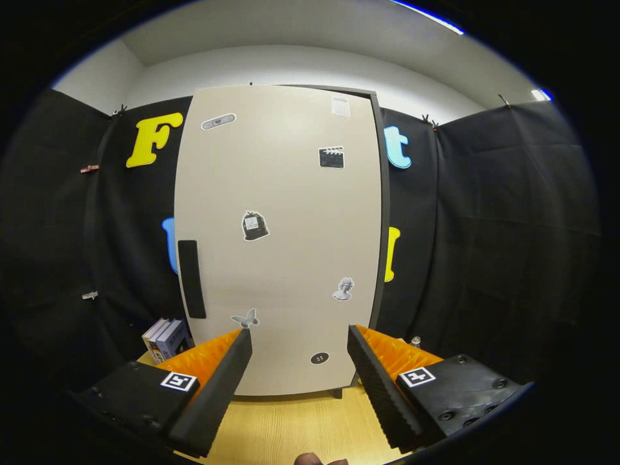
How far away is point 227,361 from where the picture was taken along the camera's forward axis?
0.277 ft

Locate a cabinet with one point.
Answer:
(279,245)

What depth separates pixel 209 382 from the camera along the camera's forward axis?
0.06 metres

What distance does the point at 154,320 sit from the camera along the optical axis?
0.65m

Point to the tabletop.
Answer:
(292, 426)

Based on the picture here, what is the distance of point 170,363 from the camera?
0.07 metres

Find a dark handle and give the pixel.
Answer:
[192,279]

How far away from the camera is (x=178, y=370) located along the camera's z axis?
6.5 cm
